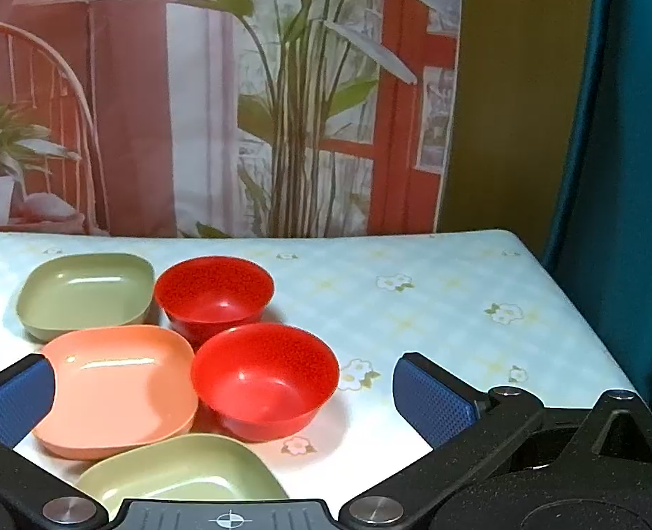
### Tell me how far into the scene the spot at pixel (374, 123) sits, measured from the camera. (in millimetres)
Approximately 707 mm

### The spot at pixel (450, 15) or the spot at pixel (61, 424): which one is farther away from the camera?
The spot at pixel (450, 15)

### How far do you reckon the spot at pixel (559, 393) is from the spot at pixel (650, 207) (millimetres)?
Approximately 243 mm

